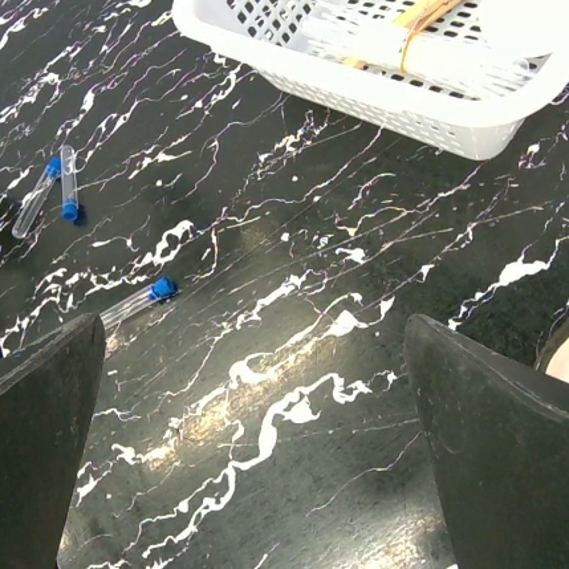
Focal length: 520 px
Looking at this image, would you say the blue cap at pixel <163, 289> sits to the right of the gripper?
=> no
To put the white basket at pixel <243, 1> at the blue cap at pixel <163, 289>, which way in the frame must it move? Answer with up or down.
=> down
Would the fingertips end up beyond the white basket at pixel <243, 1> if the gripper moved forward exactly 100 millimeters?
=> no
